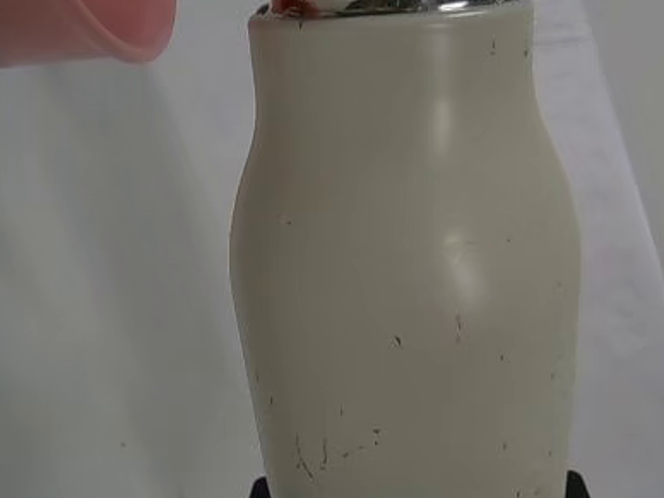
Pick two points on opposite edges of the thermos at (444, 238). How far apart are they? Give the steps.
True size ~ 6.1 cm
Endpoints: (230, 238), (579, 238)
Size in pixels = 579 - 230 = 349 px
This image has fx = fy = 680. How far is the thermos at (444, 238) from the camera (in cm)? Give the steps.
Distance = focal length * true size / size in pixels = 680 * 6.1 / 349 = 11.9 cm
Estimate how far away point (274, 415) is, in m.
0.126
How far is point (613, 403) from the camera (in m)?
0.503
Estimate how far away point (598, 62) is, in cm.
61.8
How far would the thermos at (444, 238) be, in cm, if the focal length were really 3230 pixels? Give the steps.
Distance = focal length * true size / size in pixels = 3230 * 6.1 / 349 = 56.5 cm
